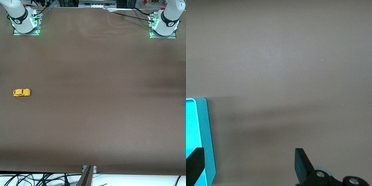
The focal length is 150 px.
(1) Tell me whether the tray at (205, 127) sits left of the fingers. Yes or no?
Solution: yes
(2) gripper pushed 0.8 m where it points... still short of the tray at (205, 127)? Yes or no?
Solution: no
